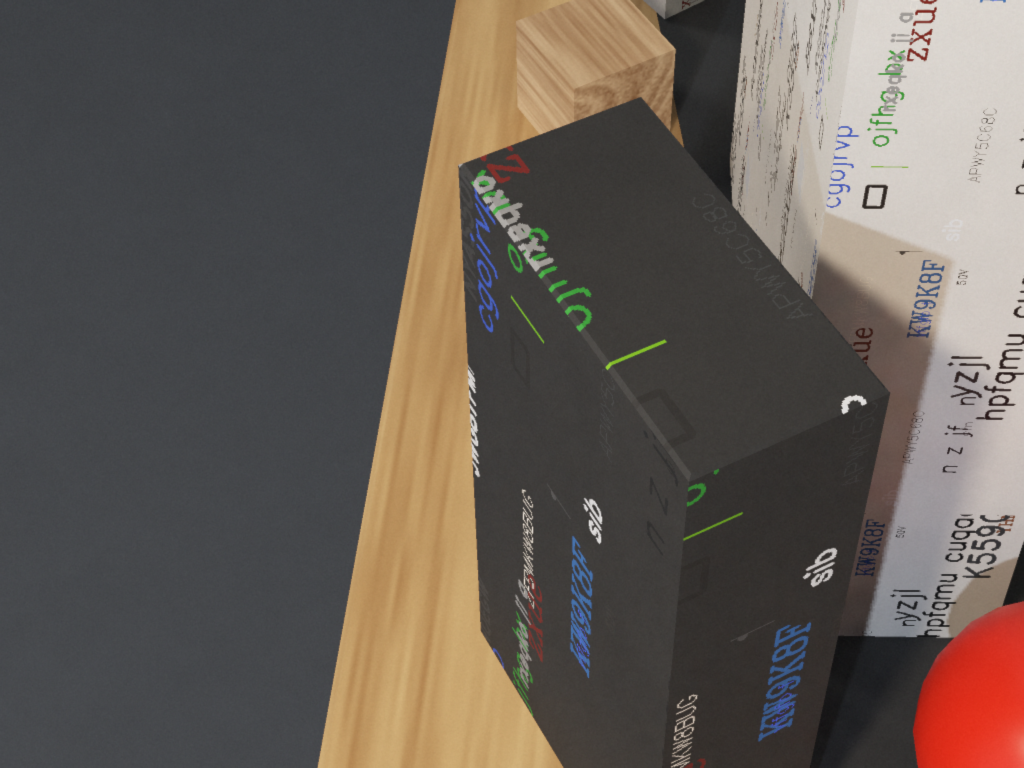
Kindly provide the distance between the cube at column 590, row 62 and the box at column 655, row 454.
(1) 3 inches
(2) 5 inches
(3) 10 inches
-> 3
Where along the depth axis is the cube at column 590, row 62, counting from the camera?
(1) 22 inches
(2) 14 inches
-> 1
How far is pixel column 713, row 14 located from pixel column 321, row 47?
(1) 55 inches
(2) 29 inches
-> 1
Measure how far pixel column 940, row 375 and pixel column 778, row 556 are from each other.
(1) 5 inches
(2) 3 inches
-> 2
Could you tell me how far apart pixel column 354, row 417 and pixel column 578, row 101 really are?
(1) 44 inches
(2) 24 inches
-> 1
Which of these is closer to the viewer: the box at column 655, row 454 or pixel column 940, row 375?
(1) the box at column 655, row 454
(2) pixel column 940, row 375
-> 1
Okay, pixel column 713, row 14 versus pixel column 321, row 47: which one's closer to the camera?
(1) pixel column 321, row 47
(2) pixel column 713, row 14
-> 2
